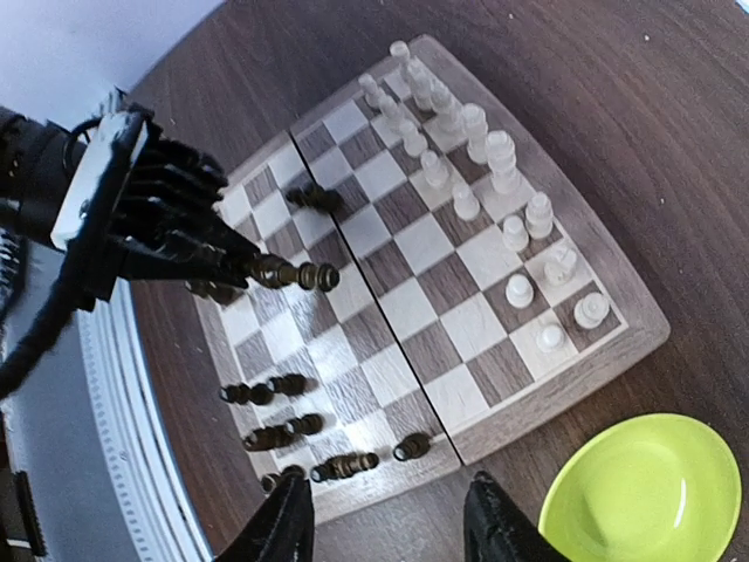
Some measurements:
The forward distance from the fingertips along the gripper's pointing direction to the lime-green bowl at (648,492) is 4.7 cm.
Distance from the claw tips to the dark pawn at (414,445) is estimated at 12.0 cm.
Counting only the direction the gripper points, the square wooden chessboard at (417,344) is ahead of the jaw tips by 13.7 cm.
Aligning the claw with the lime-green bowl at (648,492) in the tool frame takes 15.8 cm to the right and 10.0 cm down.
